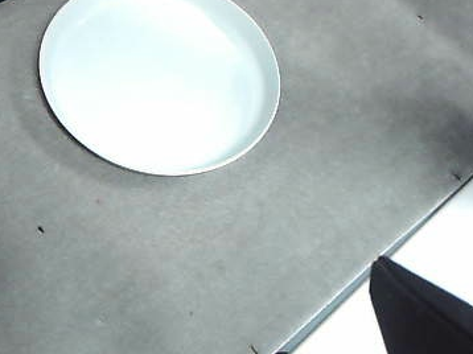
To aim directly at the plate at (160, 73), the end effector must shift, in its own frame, down.
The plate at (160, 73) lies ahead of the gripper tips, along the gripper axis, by 35.4 cm.
